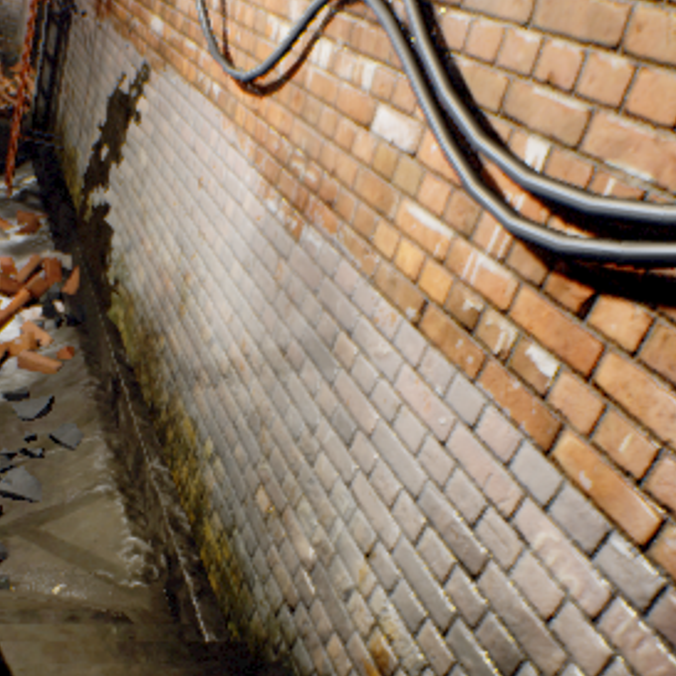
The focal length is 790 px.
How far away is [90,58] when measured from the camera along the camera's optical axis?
7522 millimetres

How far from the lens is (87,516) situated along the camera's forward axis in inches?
155

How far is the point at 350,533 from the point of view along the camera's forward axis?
7.91ft

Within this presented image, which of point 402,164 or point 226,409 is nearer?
point 402,164

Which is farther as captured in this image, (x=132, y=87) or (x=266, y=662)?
(x=132, y=87)

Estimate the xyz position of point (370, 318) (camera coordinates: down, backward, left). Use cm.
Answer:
(-4, -251, -8)

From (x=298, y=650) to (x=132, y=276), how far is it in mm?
3263

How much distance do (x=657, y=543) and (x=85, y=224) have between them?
6.01m

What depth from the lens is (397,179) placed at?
247 centimetres

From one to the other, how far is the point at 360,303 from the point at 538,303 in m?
0.80

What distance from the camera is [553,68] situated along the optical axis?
6.29ft

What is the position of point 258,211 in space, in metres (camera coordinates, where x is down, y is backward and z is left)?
(-0.50, -3.42, 0.35)

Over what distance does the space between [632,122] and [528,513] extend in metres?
0.80

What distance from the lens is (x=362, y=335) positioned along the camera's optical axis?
2528mm

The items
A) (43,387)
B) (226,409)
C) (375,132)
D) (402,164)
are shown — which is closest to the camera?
(402,164)

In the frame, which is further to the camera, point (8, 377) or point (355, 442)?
point (8, 377)

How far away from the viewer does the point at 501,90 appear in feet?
6.81

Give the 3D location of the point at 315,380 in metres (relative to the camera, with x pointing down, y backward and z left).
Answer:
(0.16, -2.76, 0.09)

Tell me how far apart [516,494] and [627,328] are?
44cm

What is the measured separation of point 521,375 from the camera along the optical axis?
1.88 meters

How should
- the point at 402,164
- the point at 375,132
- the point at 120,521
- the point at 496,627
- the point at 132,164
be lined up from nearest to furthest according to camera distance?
1. the point at 496,627
2. the point at 402,164
3. the point at 375,132
4. the point at 120,521
5. the point at 132,164

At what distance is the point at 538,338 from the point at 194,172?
2.85 m

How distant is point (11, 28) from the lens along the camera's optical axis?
46.3ft
